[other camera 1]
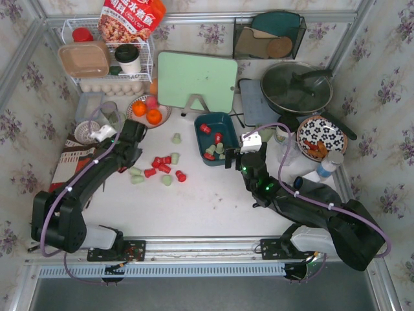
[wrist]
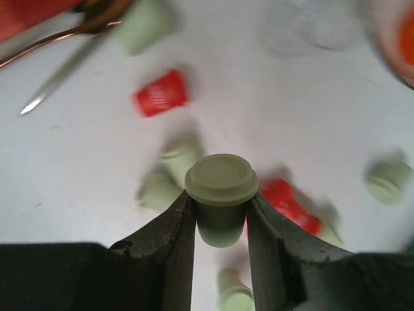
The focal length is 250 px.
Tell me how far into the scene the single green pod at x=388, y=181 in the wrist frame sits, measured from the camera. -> 27.1 cm
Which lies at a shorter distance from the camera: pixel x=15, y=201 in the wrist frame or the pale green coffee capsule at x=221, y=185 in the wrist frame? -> The pale green coffee capsule at x=221, y=185 in the wrist frame
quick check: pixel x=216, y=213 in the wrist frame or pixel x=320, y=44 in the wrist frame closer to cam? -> Pixel x=216, y=213 in the wrist frame
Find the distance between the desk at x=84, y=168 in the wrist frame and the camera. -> 23.2 cm
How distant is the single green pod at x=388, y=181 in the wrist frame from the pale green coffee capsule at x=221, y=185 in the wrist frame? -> 24.3 cm
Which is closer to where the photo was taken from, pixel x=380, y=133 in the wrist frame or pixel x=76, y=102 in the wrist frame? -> Pixel x=76, y=102 in the wrist frame
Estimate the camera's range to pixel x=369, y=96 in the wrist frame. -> 26.5 cm
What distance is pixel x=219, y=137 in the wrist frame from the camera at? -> 24.8 cm
